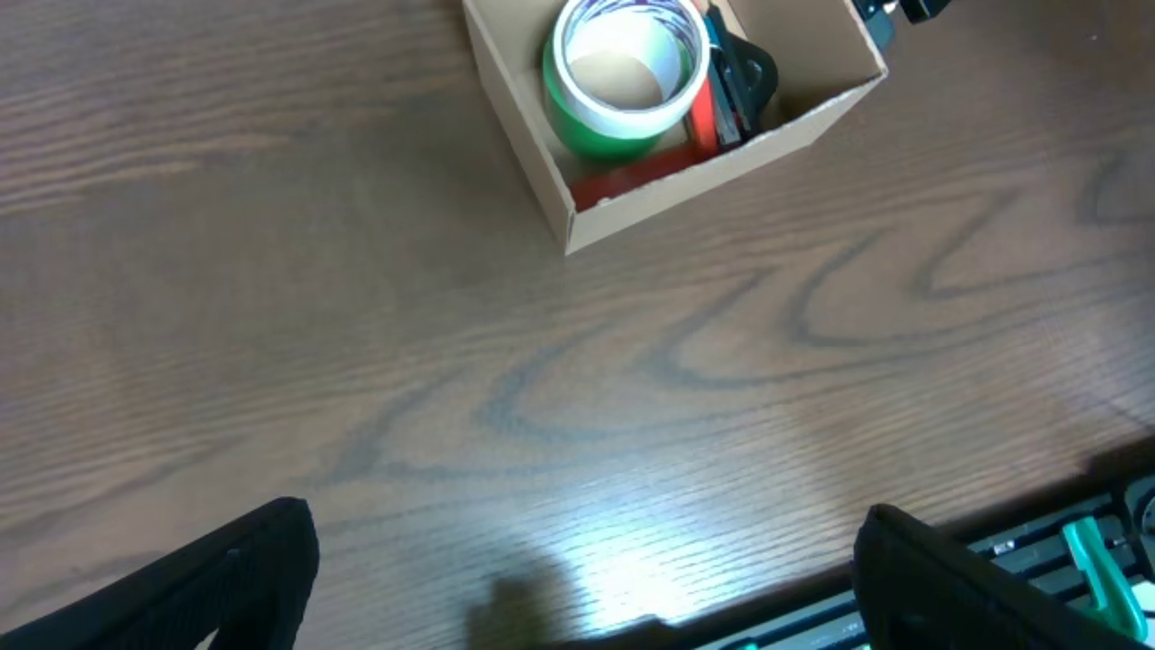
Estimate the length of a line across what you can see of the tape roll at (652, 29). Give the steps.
Real size ≈ 8.9 cm
Edge pixels: (544, 70), (708, 70)
Size in the image = 708 - 544 = 164 px
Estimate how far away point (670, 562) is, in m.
0.374
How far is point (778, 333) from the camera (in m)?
0.395
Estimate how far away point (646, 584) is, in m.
0.371
